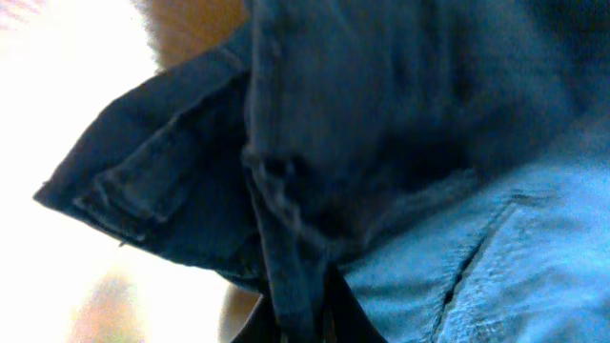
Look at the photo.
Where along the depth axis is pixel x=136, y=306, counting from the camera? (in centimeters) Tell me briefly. Seen from the camera, pixel x=136, y=306 lies at a depth of 13.0 centimeters.
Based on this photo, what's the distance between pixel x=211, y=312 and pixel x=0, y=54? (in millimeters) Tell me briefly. The 3D distance between pixel x=211, y=312 and pixel x=0, y=54 comes to 118 millimeters.
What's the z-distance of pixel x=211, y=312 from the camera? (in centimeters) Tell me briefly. The depth of pixel x=211, y=312 is 14.1 centimeters.
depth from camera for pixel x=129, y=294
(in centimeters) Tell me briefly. In this image, the depth of pixel x=129, y=294 is roughly 12.5 centimeters.
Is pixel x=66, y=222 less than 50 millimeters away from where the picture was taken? No.
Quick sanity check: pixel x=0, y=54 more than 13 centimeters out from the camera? No.
